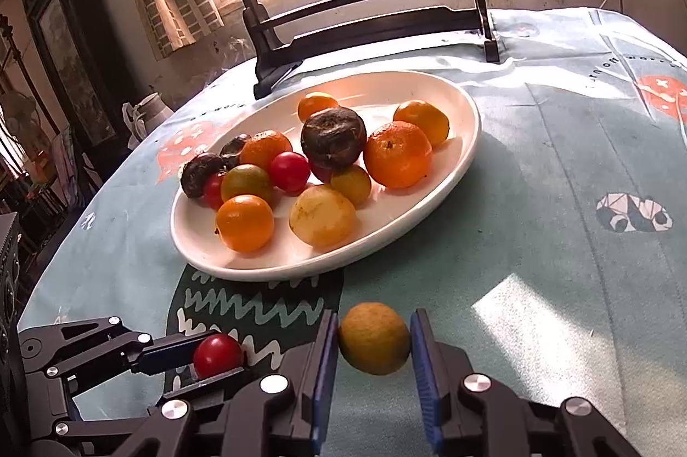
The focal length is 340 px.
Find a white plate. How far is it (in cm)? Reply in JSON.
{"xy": [373, 93], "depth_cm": 32.1}
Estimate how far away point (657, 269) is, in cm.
13.0
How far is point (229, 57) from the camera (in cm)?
101.3
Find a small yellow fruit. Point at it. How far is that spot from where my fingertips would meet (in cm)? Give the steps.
Where the fingertips would meet: pixel (379, 327), depth ~ 12.9 cm
Small yellow fruit: pixel (373, 336), depth ~ 11.0 cm
Forward = object depth - fingertip depth = 11.0 - 12.9 = -1.9 cm
Right of the fingertips ~ -0.2 cm
Down from the fingertips ~ -0.2 cm
Distance = sqrt(forward**2 + right**2 + down**2) = sqrt((-1.9)**2 + (-0.2)**2 + (-0.2)**2) = 1.9 cm
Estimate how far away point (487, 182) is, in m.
0.212
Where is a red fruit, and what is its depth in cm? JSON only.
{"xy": [217, 353], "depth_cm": 15.6}
